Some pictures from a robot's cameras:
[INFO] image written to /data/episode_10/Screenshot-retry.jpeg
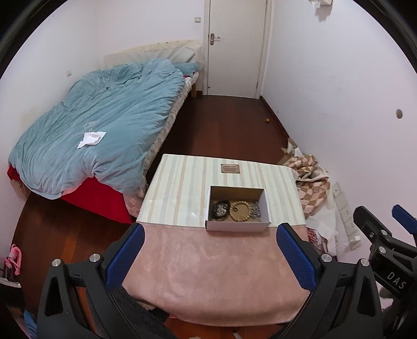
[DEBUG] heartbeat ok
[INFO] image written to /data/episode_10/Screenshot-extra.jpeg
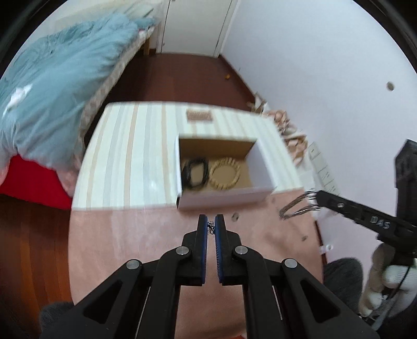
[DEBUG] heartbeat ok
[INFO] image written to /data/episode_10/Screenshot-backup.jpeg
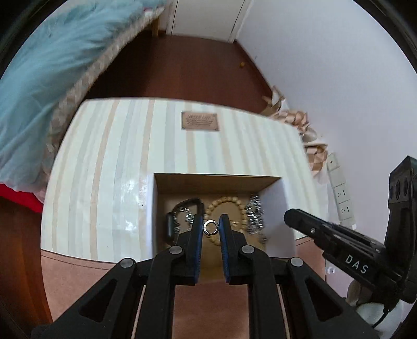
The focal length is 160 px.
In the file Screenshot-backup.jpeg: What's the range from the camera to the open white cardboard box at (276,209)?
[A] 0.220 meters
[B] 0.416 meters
A

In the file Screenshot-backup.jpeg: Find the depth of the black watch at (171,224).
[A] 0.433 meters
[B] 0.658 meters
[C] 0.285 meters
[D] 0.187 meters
D

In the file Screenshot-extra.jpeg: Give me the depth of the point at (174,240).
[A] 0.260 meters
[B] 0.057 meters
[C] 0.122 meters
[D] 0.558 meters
A

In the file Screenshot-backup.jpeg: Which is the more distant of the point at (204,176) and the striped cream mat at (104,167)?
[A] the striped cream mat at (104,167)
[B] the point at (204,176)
A

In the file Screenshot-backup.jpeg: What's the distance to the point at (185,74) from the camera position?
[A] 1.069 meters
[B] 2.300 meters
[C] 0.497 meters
A

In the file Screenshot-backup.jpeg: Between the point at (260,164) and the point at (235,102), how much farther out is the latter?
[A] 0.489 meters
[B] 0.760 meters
B

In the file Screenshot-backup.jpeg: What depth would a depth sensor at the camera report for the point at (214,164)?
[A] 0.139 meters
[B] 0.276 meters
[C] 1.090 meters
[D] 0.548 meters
B

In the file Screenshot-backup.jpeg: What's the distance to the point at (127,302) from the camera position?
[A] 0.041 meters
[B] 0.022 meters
A

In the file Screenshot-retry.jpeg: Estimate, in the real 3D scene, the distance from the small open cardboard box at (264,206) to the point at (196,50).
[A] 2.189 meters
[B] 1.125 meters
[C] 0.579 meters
A

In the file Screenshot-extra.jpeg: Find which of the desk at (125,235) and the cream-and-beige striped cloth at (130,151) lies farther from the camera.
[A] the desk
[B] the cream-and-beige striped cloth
B

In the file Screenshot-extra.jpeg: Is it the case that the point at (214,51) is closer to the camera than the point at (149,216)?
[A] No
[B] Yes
A

